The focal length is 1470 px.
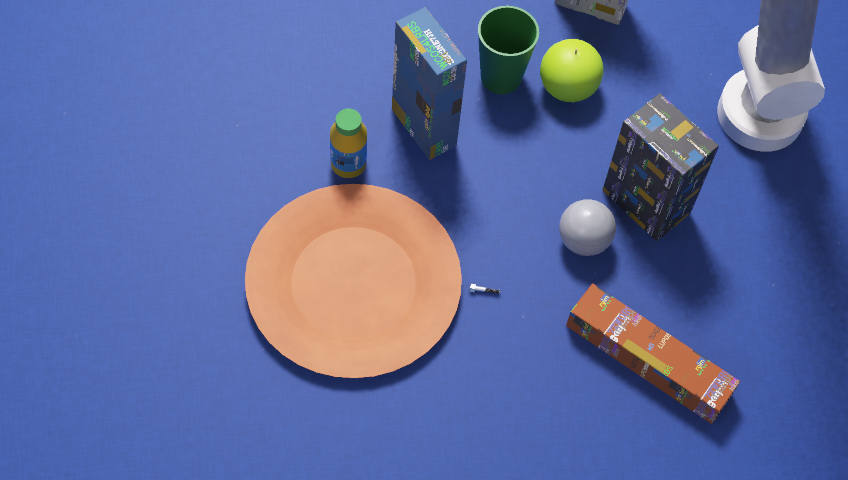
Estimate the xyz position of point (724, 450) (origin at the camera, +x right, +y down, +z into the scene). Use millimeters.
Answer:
(336, 235, 1641)

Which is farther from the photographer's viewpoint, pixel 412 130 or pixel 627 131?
pixel 412 130

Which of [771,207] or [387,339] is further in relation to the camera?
[771,207]

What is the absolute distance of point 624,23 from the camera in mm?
1910

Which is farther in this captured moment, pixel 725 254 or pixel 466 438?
pixel 725 254

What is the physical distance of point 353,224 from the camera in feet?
5.736

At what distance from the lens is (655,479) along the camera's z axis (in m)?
1.621

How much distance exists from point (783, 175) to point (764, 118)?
7.5cm

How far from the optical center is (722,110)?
5.982 ft

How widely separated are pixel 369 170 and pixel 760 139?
0.481m

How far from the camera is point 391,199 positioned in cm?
175.7

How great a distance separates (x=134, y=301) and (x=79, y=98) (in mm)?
292

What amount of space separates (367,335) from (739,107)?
21.54 inches

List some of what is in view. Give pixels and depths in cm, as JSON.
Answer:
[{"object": "cup", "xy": [507, 39], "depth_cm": 183.7}, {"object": "plate", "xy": [353, 280], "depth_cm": 171.5}]

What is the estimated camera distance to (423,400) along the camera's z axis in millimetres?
1653

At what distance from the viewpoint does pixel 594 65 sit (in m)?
1.799

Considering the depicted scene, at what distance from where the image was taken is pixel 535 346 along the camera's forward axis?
1.690 m

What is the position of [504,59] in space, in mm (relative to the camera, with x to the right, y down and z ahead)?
(97, -217, 1766)
